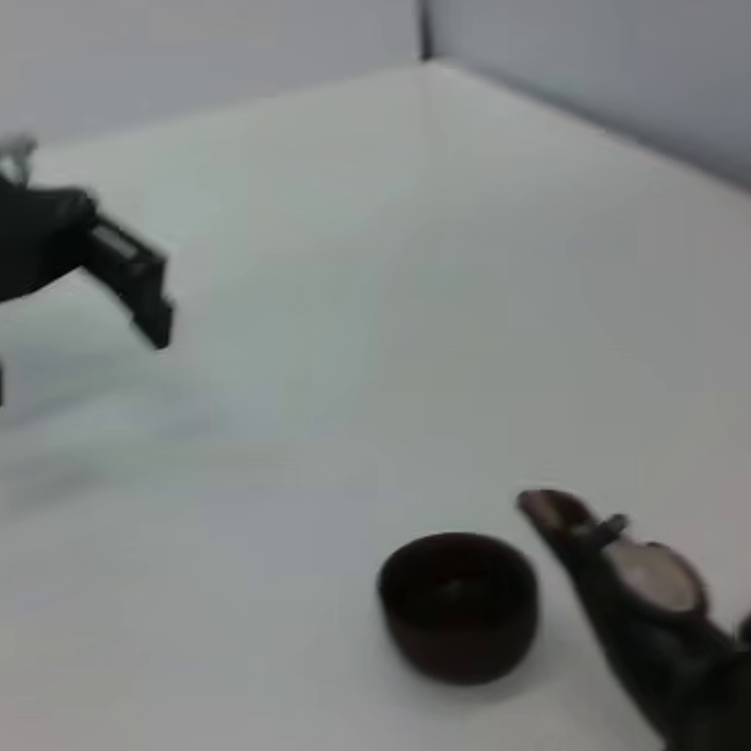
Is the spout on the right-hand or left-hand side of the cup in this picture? right
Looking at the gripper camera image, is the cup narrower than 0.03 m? no
